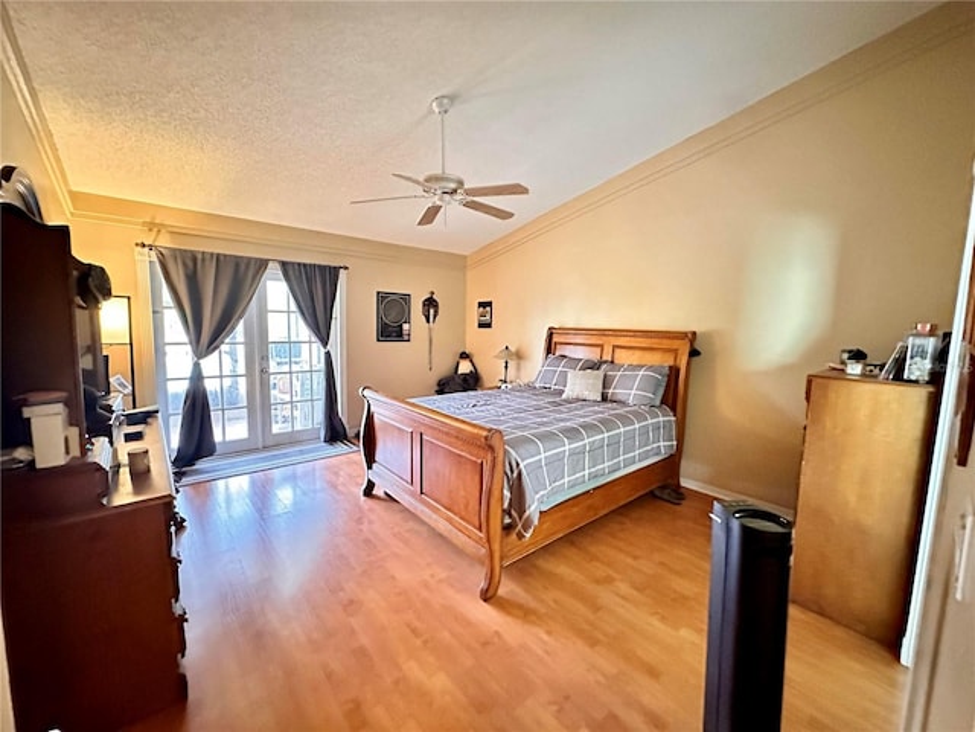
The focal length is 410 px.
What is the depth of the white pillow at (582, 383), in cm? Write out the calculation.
Opposite edges: (564, 388), (603, 388)
True span ≈ 34.6 cm
Apparent span = 603 − 564 = 39 px
Depth = focal length × true span ÷ apparent span = 410 × 34.6 ÷ 39 = 363.7 cm
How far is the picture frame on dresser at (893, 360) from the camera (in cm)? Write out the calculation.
Opposite edges: (899, 340), (892, 380)
True span ≈ 19.7 cm
Apparent span = √((899 − 892)² + (380 − 340)²) = 41 px
Depth = focal length × true span ÷ apparent span = 410 × 19.7 ÷ 41 = 197.0 cm
